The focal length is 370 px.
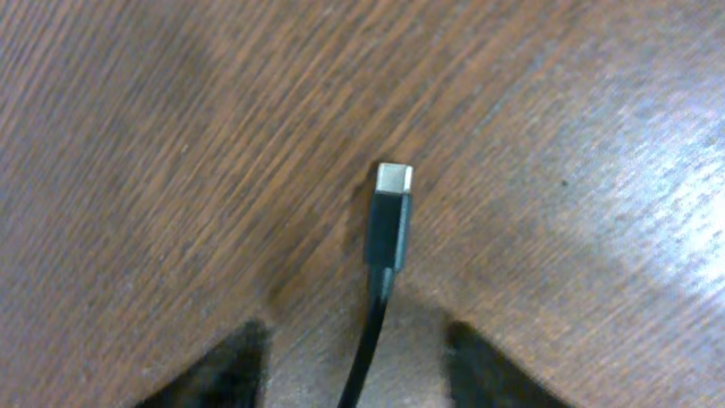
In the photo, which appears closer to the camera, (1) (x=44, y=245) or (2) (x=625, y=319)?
(2) (x=625, y=319)

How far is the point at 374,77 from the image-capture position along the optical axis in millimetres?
93

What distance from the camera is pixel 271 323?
0.357 feet

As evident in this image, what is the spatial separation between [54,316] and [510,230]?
14.6cm

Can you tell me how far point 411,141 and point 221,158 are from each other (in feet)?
0.17

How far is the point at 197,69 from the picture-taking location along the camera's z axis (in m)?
0.10

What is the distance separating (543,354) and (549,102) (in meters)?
0.07

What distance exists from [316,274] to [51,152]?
0.297 ft

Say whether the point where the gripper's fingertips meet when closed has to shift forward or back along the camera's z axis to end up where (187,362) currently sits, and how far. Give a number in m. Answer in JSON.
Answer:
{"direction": "forward", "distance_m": 0.021}

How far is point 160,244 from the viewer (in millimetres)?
111

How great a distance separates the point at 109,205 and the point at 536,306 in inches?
4.98

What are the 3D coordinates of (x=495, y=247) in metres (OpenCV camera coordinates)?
(0.035, 0.012, 0.095)

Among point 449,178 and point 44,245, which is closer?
point 449,178

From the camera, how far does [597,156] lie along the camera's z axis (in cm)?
8.8

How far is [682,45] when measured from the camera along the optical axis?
8.2 cm

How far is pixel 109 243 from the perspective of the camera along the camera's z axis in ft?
0.37

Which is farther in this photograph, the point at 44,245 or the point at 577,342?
the point at 44,245

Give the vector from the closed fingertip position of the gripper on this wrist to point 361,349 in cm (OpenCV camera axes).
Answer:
(0.1, 0.4, 0.2)

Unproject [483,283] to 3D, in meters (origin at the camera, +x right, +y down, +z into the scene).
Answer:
(0.033, 0.021, 0.097)

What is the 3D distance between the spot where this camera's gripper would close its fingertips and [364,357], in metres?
0.006

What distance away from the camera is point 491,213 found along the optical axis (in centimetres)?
9.4

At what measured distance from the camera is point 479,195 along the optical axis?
93 mm

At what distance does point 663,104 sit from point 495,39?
4.1cm

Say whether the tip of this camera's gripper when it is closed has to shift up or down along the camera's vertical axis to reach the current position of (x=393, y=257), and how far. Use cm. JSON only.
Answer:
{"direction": "up", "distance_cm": 2.1}

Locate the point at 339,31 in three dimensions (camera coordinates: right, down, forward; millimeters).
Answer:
(-5, -44, 93)
